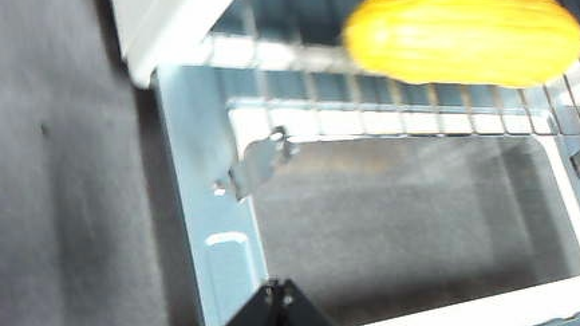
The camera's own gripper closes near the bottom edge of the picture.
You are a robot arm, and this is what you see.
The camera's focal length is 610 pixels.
Compared with the jaws, the corn is off to the right.
The remaining forward travel before the fingers are even with the corn is 17.1cm.
